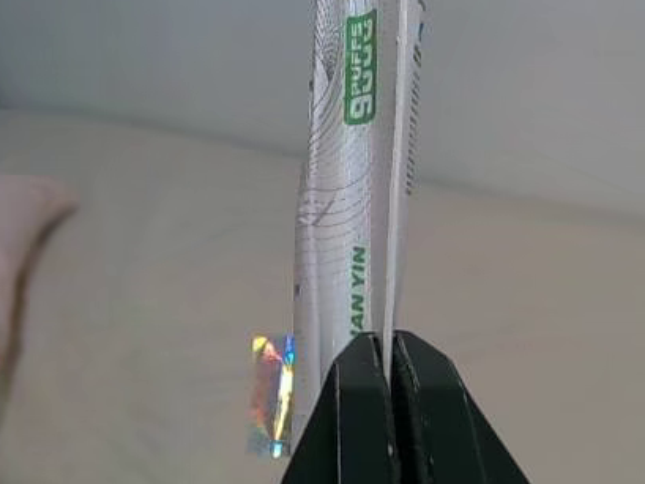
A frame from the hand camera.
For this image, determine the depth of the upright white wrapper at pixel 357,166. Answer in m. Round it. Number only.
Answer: 0.14
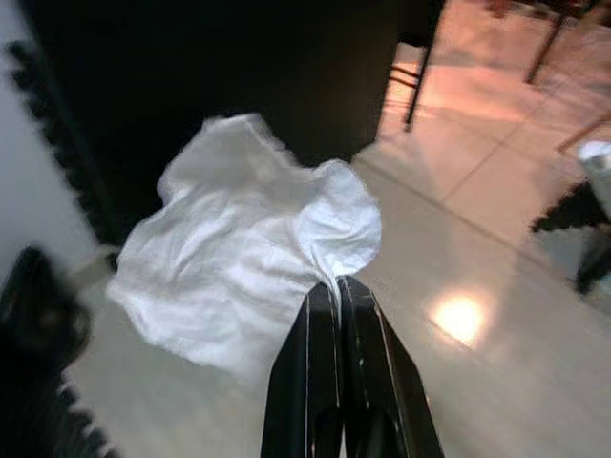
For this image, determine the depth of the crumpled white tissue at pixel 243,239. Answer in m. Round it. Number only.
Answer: 0.13
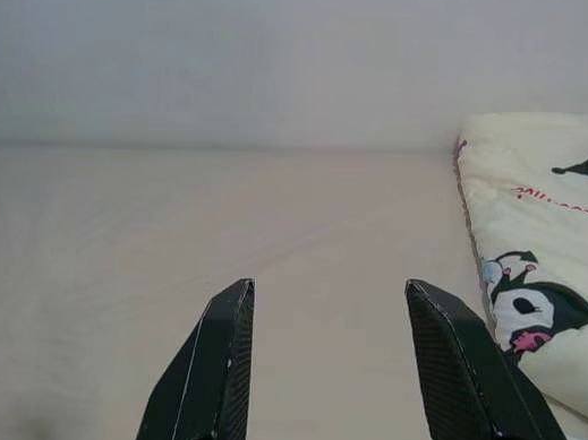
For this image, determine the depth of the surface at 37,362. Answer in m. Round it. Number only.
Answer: 0.53
